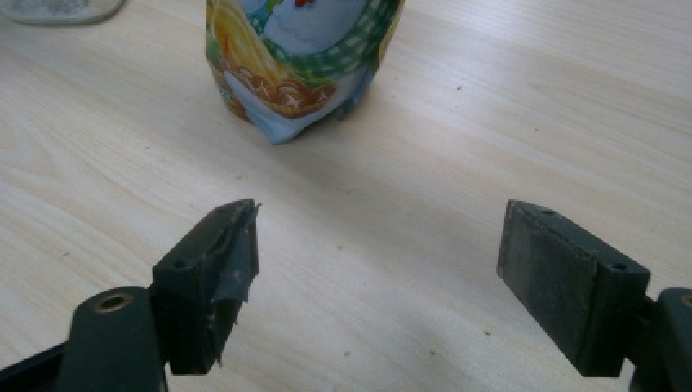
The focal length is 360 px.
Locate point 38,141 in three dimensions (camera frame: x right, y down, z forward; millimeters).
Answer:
(-151, -27, 173)

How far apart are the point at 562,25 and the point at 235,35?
0.231 meters

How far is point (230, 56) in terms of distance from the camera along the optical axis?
15.3 cm

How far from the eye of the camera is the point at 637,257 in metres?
0.146

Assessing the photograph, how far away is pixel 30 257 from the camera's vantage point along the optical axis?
0.138m

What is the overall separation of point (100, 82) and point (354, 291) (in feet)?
0.610

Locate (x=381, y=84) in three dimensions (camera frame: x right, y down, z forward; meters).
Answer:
(0.021, -0.065, 0.206)

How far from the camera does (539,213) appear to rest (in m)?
0.087

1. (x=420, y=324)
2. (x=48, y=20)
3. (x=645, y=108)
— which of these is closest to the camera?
(x=420, y=324)

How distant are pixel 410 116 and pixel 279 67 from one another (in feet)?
0.256

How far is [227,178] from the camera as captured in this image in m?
0.162

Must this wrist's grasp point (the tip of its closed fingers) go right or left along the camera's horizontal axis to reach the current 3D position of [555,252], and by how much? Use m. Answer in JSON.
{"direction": "right", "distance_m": 0.037}

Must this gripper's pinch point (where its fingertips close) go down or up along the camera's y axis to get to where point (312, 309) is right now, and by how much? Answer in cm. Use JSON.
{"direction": "down", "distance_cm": 3.5}

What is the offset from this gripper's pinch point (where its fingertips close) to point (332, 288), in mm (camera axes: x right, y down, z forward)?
(-14, 28, 22)

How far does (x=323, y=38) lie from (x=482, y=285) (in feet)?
0.363

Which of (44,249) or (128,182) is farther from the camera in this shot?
(128,182)

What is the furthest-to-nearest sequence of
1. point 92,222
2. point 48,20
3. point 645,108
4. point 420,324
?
point 48,20
point 645,108
point 92,222
point 420,324

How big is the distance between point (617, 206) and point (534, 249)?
0.111 metres

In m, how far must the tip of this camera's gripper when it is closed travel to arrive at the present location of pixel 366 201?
0.045

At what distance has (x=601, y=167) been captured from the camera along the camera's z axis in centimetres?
17.4

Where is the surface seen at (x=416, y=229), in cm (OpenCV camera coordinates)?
(3.0, 1.4, 15.0)

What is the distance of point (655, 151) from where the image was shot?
7.15 inches

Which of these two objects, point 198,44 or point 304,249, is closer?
point 304,249

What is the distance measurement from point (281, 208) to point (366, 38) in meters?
0.077

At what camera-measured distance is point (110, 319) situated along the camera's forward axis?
0.058 m

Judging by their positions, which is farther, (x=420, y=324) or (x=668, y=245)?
(x=668, y=245)

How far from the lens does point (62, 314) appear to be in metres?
0.125
